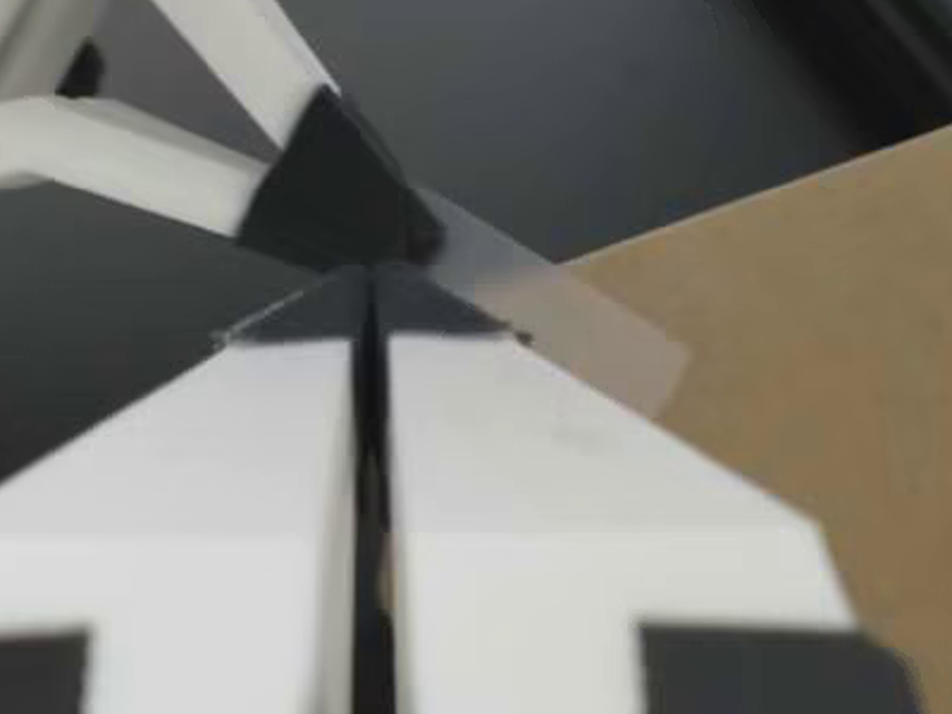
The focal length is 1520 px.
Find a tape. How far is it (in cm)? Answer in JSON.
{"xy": [564, 306], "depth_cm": 23.3}
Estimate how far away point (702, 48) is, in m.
0.435
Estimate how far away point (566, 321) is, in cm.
23.2
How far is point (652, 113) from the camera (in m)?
0.421
